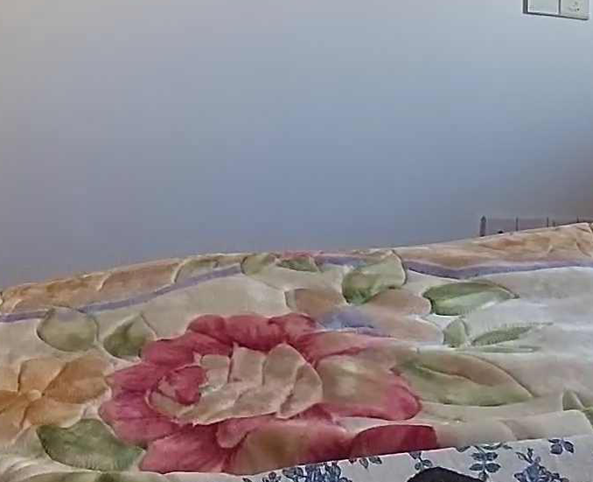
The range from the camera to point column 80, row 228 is 147 centimeters.
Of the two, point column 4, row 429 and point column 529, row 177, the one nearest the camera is point column 4, row 429.
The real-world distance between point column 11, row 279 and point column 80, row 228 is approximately 22 centimeters.
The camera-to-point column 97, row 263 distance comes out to 149 centimeters.
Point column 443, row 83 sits 143 centimeters from the camera.
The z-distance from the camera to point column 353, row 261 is 74 centimeters.
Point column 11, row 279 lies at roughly 149 centimeters from the camera.
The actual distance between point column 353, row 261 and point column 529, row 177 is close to 91 centimeters.
